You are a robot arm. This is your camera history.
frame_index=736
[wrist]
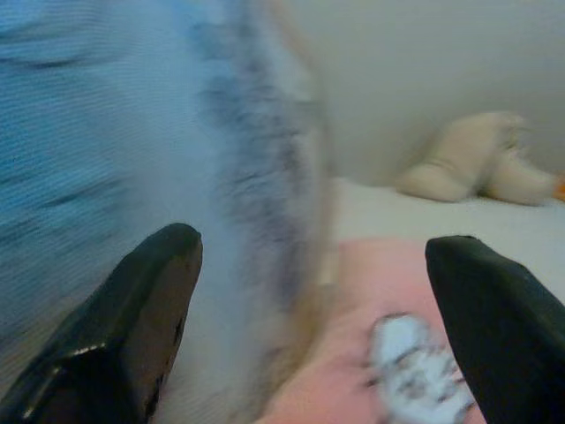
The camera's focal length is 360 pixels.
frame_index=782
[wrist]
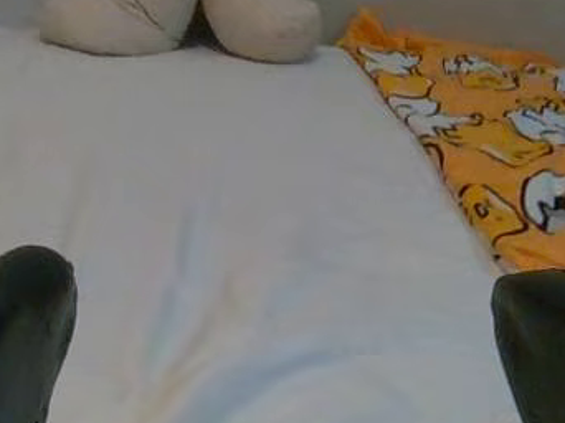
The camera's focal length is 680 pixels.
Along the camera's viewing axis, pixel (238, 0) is 109 centimetres out.
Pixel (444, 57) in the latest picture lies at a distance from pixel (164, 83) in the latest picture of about 54 centimetres.
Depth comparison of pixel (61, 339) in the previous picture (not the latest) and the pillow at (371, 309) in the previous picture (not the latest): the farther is the pillow at (371, 309) in the previous picture (not the latest).
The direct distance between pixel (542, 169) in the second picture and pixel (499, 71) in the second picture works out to 46 centimetres.
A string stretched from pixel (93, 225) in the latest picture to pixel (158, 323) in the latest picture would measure 15 centimetres.
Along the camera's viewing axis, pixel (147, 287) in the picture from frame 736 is 7 centimetres out.
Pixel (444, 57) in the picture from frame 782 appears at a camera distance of 121 centimetres.
